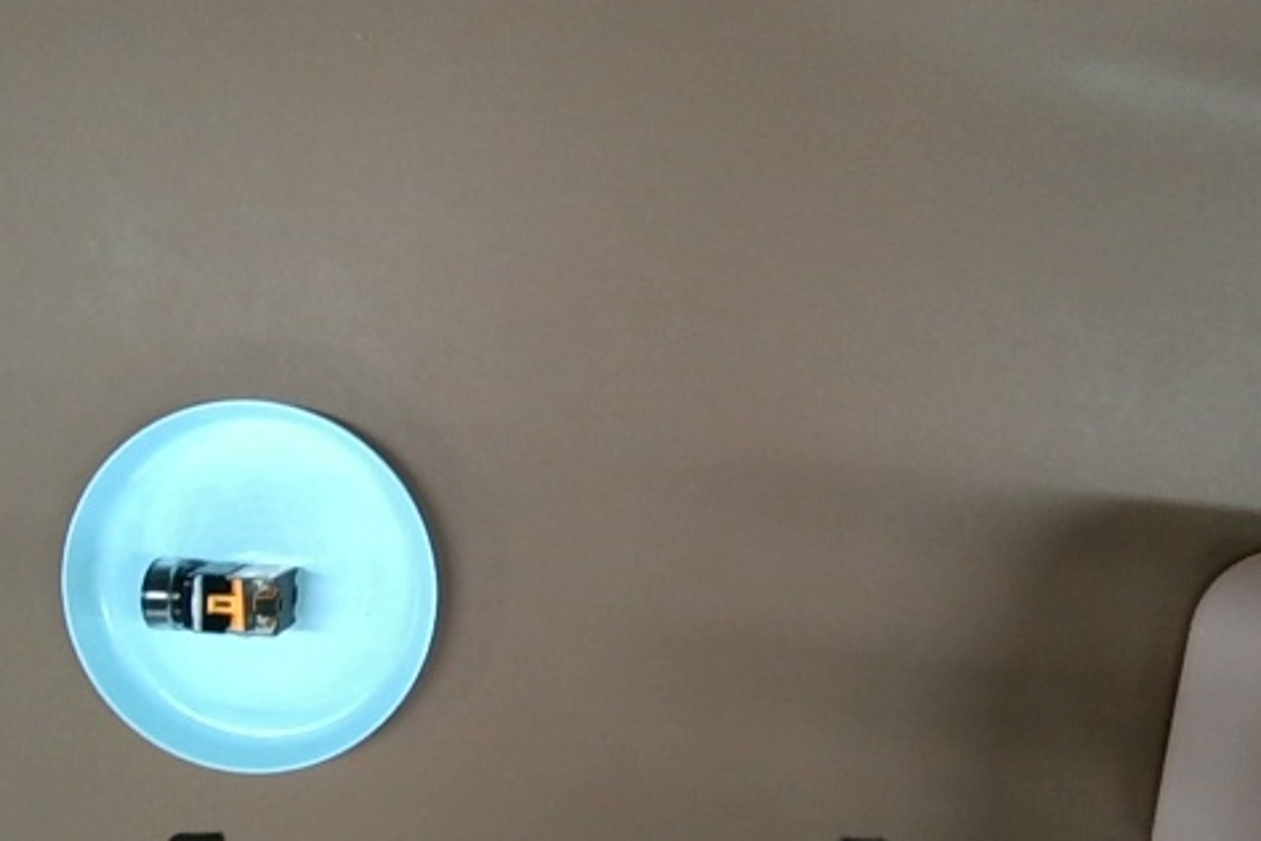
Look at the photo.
Can you estimate how wide the blue plate at pixel <243, 480> actually is, in inches? Reply in plain English. The blue plate at pixel <243, 480> has a width of 7.2 inches.
